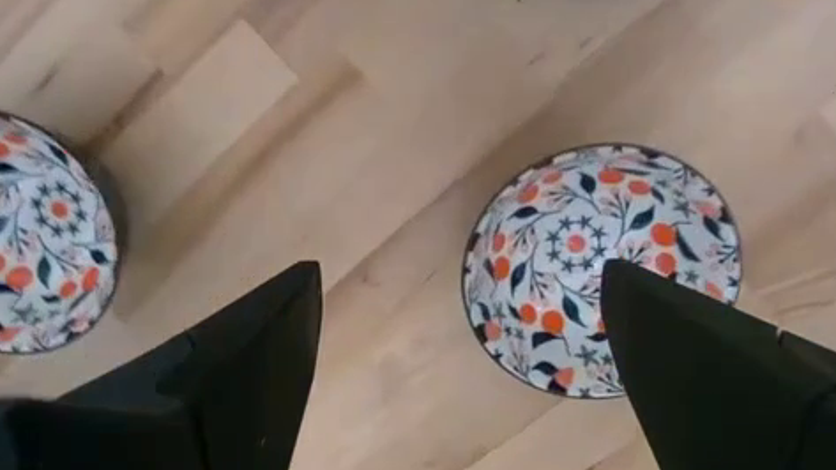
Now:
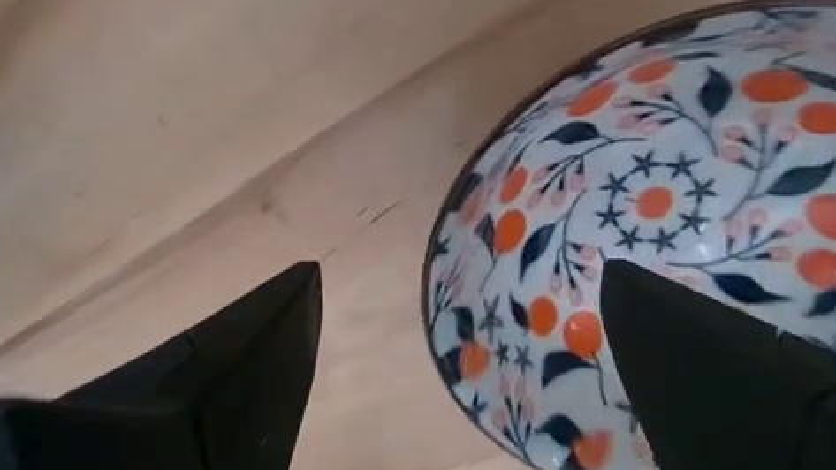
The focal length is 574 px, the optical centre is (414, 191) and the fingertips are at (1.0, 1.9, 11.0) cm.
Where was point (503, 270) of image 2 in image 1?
[501, 289]
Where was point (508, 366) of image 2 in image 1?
[512, 337]
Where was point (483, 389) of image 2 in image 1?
[500, 346]
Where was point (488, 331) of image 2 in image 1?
[498, 319]
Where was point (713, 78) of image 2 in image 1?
[583, 176]
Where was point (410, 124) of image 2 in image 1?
[437, 223]
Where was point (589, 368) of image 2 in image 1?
[558, 339]
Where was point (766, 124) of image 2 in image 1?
[617, 194]
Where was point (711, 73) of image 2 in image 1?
[581, 174]
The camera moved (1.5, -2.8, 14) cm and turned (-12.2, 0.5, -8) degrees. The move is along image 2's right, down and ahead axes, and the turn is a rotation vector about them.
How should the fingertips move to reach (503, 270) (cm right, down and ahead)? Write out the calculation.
Match in image 1: (501, 289)
Lens distortion: small
Corrected for the turn = (501, 289) rotated by (12.2, -0.5, 8) degrees = (489, 177)
Disparity in y = 177 − 270 = -93 px
Pixels from centre = 177 − 191 = -14 px
Depth = (focal length × move down − pixels from centre × move ahead) ÷ disparity = (574 × (-2.8) − (-14) × 14) ÷ (-93) = (-1607.2 − (-196)) ÷ (-93) = -1411.2 ÷ (-93) = 15.2 cm
Right of the camera = (x − centre x) × depth ÷ focal length = (503 − 414) × 15.2 ÷ 574 = 2.4 cm
Down from the camera = (y − centre y) × depth ÷ focal length = (270 − 191) × 15.2 ÷ 574 = 2.1 cm
Offset = (right, down, depth) − fingertips = (2.4, 2.1, 15.2) − (1.0, 1.9, 11.0) = (1.4, 0.2, 4.2) cm
Between the fingers? no
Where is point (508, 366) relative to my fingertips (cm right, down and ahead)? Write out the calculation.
Match in image 1: (512, 337)
Lens distortion: small
Corrected for the turn = (512, 337) rotated by (12.2, -0.5, 8) degrees = (492, 223)
Disparity in y = 223 − 366 = -143 px
Pixels from centre = 223 − 191 = 32 px
Depth = (focal length × move down − pixels from centre × move ahead) ÷ disparity = (574 × (-2.8) − 32 × 14) ÷ (-143) = (-1607.2 − 448) ÷ (-143) = -2055.2 ÷ (-143) = 14.4 cm
Right of the camera = (x − centre x) × depth ÷ focal length = (508 − 414) × 14.4 ÷ 574 = 2.4 cm
Down from the camera = (y − centre y) × depth ÷ focal length = (366 − 191) × 14.4 ÷ 574 = 4.4 cm
Offset = (right, down, depth) − fingertips = (2.4, 4.4, 14.4) − (1.0, 1.9, 11.0) = (1.4, 2.5, 3.4) cm
Between the fingers? no
